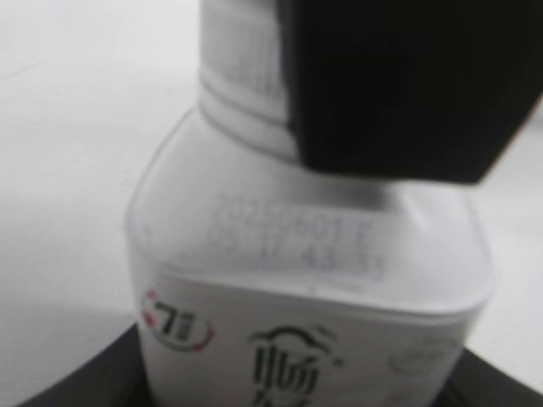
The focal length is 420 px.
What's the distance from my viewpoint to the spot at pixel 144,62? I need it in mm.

Roughly 342 mm from the viewpoint.

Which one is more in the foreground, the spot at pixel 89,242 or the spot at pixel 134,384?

Going with the spot at pixel 134,384.

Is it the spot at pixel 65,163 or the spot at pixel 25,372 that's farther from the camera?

It would be the spot at pixel 65,163.

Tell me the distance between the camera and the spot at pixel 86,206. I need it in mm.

194 mm or so.

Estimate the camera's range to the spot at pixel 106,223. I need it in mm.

The spot at pixel 106,223 sits about 186 mm away.

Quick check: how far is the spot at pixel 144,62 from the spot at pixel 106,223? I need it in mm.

Best guess: 198 mm.

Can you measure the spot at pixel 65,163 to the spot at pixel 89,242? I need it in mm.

My estimate is 64 mm.

